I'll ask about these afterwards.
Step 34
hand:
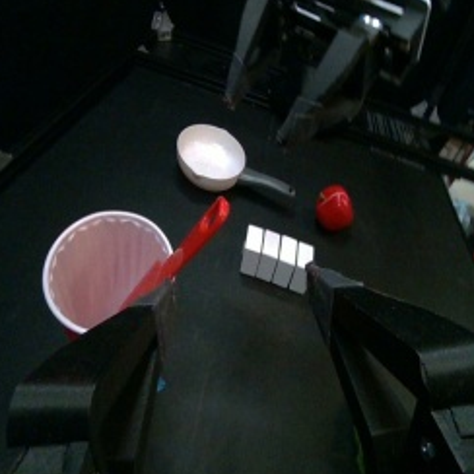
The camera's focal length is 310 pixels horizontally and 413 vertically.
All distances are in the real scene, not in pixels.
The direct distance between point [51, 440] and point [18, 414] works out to 0.9 cm.
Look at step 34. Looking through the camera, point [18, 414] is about 6.8 cm away.
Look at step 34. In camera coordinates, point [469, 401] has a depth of 7.2 cm.
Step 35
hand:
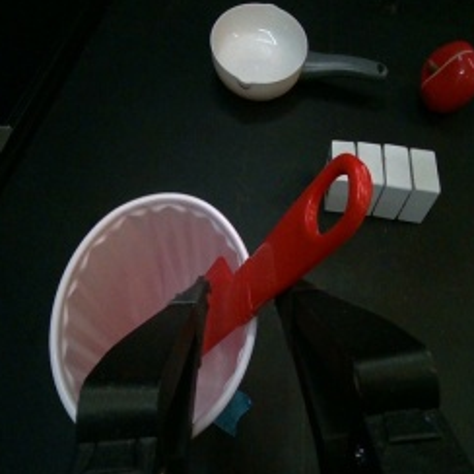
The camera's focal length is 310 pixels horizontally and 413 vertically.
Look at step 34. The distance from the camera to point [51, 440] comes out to 6.8 cm.
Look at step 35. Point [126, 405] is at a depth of 6.9 cm.
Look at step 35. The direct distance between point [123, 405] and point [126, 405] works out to 0.1 cm.
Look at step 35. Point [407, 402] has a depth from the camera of 7.2 cm.
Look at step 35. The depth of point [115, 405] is 6.9 cm.
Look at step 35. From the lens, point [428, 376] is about 7.2 cm away.
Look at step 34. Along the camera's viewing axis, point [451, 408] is 7.2 cm out.
